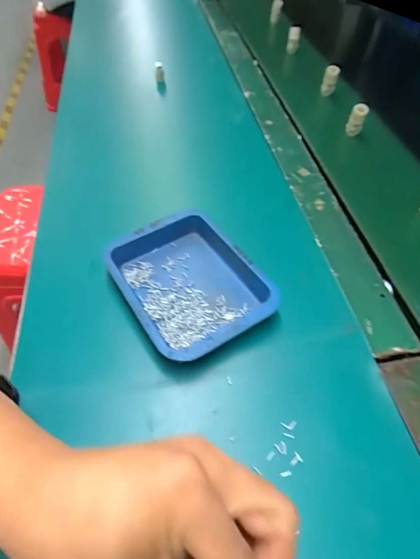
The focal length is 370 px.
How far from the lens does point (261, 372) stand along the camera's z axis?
308 millimetres

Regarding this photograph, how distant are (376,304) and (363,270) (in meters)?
0.04

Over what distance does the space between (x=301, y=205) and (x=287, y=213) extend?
0.02m

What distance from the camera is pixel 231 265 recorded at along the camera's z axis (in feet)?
1.17

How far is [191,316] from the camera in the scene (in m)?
0.34

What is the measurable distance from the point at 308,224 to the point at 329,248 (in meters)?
0.04

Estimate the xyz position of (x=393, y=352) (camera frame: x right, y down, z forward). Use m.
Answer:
(0.161, 0.064, 0.321)

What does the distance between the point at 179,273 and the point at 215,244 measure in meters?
0.05

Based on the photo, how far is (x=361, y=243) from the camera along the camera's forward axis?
40.7 cm

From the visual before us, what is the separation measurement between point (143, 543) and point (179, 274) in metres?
0.26

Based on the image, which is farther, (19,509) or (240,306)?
(240,306)

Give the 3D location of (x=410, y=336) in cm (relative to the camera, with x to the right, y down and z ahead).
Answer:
(18.2, 5.2, 33.2)

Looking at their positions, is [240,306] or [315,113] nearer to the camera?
[240,306]

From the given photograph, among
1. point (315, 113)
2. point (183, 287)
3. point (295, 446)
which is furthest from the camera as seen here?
point (315, 113)

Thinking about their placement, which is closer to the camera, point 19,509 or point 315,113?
point 19,509

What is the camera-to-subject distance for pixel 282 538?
5.91 inches

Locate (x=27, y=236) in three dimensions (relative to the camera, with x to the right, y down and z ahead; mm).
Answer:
(-383, -91, 765)

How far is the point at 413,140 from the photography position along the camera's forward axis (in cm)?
81.6

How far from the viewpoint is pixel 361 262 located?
15.25 inches

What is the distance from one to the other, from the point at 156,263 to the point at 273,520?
26.9cm

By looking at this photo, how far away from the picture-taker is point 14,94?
2006mm

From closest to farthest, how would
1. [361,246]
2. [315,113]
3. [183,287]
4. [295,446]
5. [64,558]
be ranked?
1. [64,558]
2. [295,446]
3. [183,287]
4. [361,246]
5. [315,113]

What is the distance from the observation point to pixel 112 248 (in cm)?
36.6
